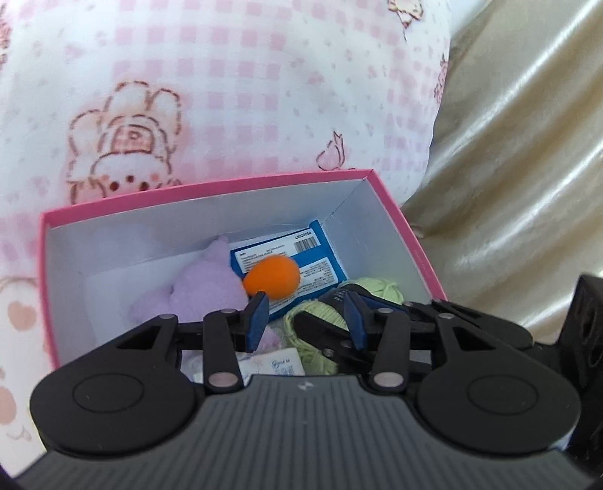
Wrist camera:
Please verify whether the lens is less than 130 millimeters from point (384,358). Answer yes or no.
Yes.
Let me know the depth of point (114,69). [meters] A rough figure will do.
0.15 meters.
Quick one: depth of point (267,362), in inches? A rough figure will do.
8 inches.
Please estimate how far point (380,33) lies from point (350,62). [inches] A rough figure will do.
2 inches.
